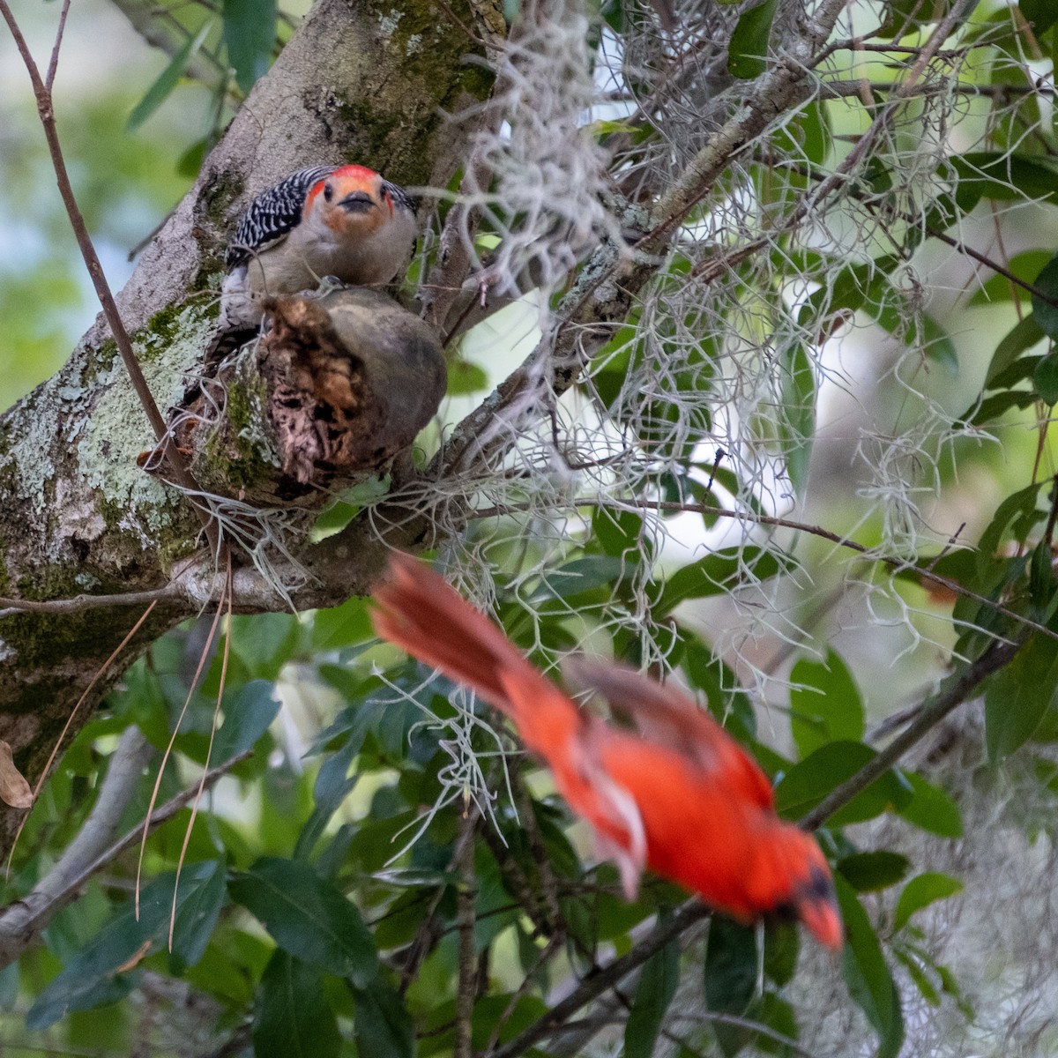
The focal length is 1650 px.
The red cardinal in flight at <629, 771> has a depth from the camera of 23.0 inches.
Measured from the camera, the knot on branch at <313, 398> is 25.3 inches away.
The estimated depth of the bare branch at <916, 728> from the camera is 34.0 inches.
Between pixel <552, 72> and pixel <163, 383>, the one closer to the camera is pixel <552, 72>.
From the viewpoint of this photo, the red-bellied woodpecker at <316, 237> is 31.5 inches away.
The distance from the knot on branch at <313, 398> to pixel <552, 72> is 6.2 inches.
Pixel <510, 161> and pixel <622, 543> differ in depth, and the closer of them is pixel <510, 161>.
